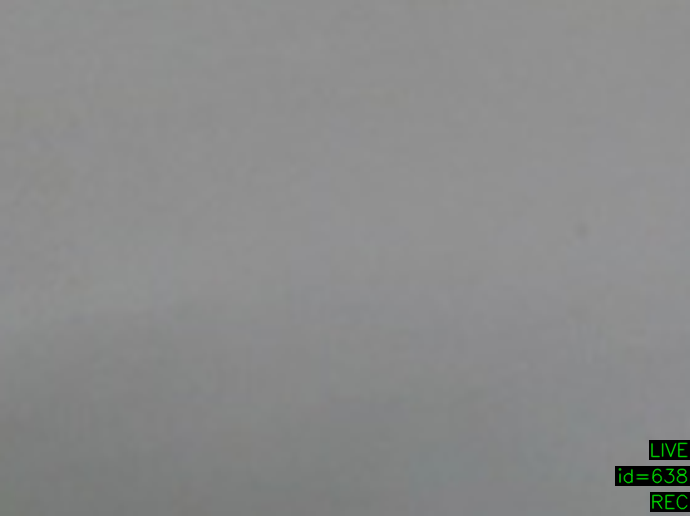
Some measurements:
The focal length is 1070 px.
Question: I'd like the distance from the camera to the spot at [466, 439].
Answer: 17.4 cm

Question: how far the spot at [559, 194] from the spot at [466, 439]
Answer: 5.9 cm

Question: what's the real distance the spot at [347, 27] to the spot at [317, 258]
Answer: 6.2 cm

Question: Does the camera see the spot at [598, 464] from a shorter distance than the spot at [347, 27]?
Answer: yes

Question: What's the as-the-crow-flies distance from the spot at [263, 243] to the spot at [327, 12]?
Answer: 6.5 cm

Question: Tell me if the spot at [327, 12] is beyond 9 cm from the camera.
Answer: yes

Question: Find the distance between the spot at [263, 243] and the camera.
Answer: 18.9 cm

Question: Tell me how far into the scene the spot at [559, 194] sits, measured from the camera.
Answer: 20.9 cm

